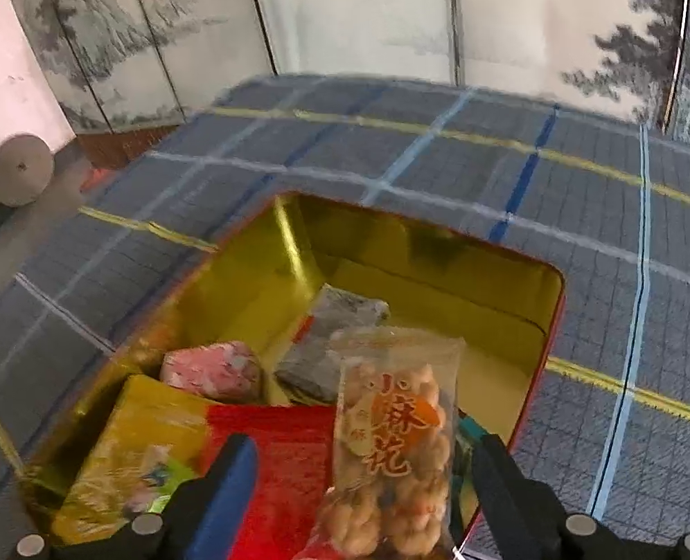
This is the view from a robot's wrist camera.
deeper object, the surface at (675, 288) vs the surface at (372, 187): surface at (372, 187)
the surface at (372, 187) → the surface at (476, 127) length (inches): 5.6
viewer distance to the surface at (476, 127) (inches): 15.2
